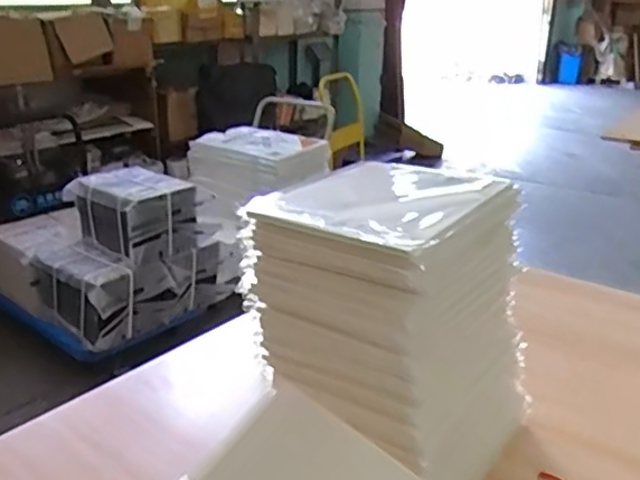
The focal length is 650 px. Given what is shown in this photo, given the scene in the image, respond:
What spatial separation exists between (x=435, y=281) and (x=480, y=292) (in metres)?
0.124

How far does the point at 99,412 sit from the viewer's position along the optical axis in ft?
2.964

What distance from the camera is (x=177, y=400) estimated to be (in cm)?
98.7

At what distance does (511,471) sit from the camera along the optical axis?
769mm

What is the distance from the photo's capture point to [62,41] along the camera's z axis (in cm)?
228.3

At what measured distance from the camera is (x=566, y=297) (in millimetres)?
1204

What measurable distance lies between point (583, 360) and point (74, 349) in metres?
1.679

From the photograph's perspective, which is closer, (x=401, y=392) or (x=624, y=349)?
(x=401, y=392)

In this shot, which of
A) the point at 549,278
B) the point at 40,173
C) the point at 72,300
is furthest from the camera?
the point at 40,173

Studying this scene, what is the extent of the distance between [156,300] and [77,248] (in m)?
0.326

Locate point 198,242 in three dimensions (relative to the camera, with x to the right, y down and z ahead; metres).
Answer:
(-0.433, 0.008, 2.289)

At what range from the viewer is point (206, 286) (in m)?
2.403

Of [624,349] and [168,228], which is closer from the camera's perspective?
[624,349]

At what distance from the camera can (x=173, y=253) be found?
2.218 metres

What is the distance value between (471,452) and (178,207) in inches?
62.87

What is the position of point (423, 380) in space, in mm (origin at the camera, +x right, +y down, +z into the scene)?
(98, 134, 617)

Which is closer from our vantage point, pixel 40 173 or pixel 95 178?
pixel 95 178

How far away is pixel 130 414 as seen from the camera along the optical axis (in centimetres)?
93.2

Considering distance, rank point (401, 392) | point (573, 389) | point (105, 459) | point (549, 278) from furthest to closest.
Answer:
point (549, 278)
point (573, 389)
point (105, 459)
point (401, 392)

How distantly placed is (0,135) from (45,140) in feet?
0.777

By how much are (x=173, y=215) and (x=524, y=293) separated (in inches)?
50.93

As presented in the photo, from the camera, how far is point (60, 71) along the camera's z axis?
93.59 inches

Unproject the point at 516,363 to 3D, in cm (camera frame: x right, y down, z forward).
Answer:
(23.9, 15.0, 79.6)
